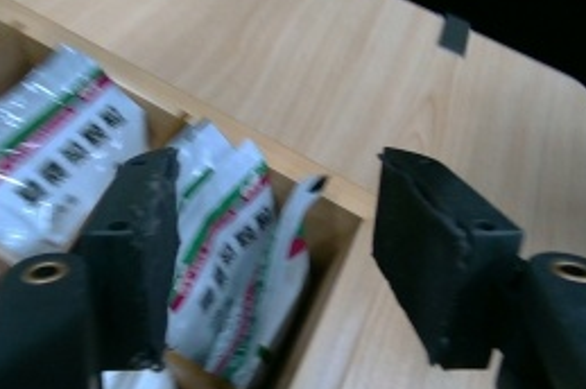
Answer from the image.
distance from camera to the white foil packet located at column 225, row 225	0.151 m
